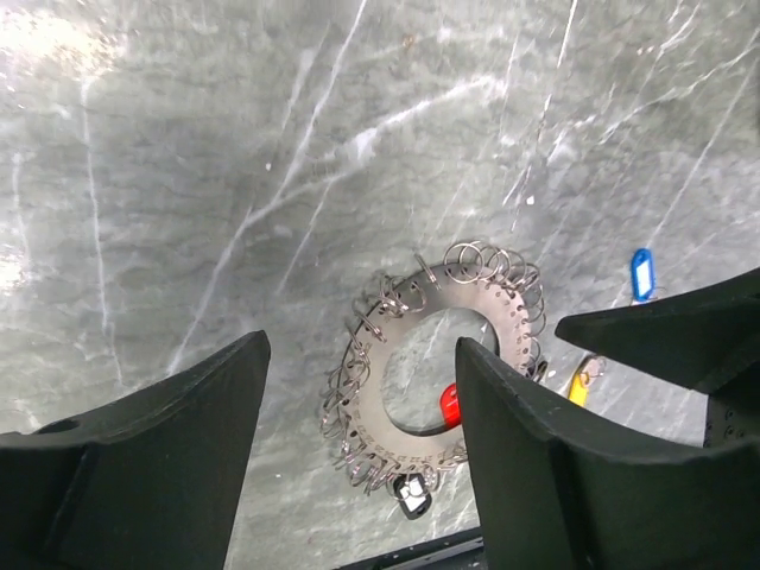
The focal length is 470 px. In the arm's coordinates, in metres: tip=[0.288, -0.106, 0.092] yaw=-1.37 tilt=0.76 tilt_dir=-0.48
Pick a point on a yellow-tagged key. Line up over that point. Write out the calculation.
Yellow-tagged key: at (589, 368)
Going straight down, the gripper lands at: (275, 277)
Offset right in the picture ≈ 0.251 m
Offset up in the picture ≈ -0.110 m
Picture right, in the arm's axes = (cos(yaw), sin(yaw)) = (cos(-1.37), sin(-1.37)) = (0.199, -0.980)
Picture up, in the arm's axes = (-sin(yaw), cos(yaw)) = (0.980, 0.199)
Move = offset right × picture right + offset up × picture up = 0.251 × (0.199, -0.980) + (-0.110) × (0.980, 0.199) = (-0.058, -0.268) m
New position = tip + move = (0.288, -0.106) + (-0.058, -0.268) = (0.230, -0.374) m
Distance to move = √((-0.058)² + (-0.268)²) = 0.274 m
Already lined up (within 0.02 m)? 0.274 ≥ 0.02, so no
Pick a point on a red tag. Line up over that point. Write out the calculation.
Red tag: at (447, 404)
Going straight down, the gripper lands at: (275, 277)
Offset right in the picture ≈ 0.110 m
Offset up in the picture ≈ -0.102 m
Picture right, in the arm's axes = (cos(yaw), sin(yaw)) = (cos(-1.37), sin(-1.37)) = (0.199, -0.980)
Picture up, in the arm's axes = (-sin(yaw), cos(yaw)) = (0.980, 0.199)
Move = offset right × picture right + offset up × picture up = 0.110 × (0.199, -0.980) + (-0.102) × (0.980, 0.199) = (-0.078, -0.128) m
New position = tip + move = (0.288, -0.106) + (-0.078, -0.128) = (0.210, -0.234) m
Distance to move = √((-0.078)² + (-0.128)²) = 0.150 m
Already lined up (within 0.02 m)? 0.150 ≥ 0.02, so no
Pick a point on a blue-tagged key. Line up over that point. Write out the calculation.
Blue-tagged key: at (643, 264)
Going straight down, the gripper lands at: (275, 277)
Offset right in the picture ≈ 0.295 m
Offset up in the picture ≈ -0.029 m, after correcting for the viewing angle (in raw pixels, the point is above the landing spot)
Picture right, in the arm's axes = (cos(yaw), sin(yaw)) = (cos(-1.37), sin(-1.37)) = (0.199, -0.980)
Picture up, in the arm's axes = (-sin(yaw), cos(yaw)) = (0.980, 0.199)
Move = offset right × picture right + offset up × picture up = 0.295 × (0.199, -0.980) + (-0.029) × (0.980, 0.199) = (0.030, -0.295) m
New position = tip + move = (0.288, -0.106) + (0.030, -0.295) = (0.318, -0.401) m
Distance to move = √(0.030² + (-0.295)²) = 0.297 m
Already lined up (within 0.02 m)? 0.297 ≥ 0.02, so no
